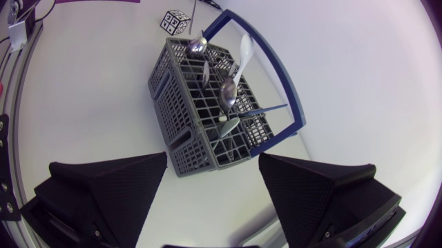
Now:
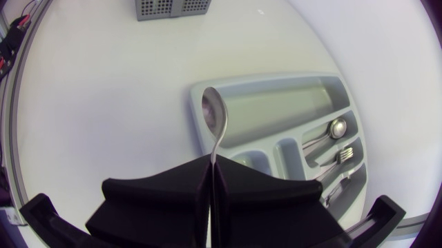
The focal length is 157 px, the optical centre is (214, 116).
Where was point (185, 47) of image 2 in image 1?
[224, 204]
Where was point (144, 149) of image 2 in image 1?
out of view
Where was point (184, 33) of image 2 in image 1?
[221, 188]
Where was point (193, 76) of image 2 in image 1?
[232, 228]
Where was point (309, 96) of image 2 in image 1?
hidden
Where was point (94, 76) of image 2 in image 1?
[161, 246]
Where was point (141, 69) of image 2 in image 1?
[200, 234]
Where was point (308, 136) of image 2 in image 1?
hidden
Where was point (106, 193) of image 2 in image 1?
on the gripper
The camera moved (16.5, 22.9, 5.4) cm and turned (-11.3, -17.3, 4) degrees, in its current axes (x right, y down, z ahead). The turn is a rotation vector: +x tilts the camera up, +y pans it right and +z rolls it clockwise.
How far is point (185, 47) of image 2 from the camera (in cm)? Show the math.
Same point in image 1: (224, 204)
Lens distortion: too large to triangulate
Depth by eye ≈ 23.4 cm
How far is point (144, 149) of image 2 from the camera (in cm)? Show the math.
Same point in image 1: out of view, so can't triangulate
Depth by eye ≈ 17.1 cm
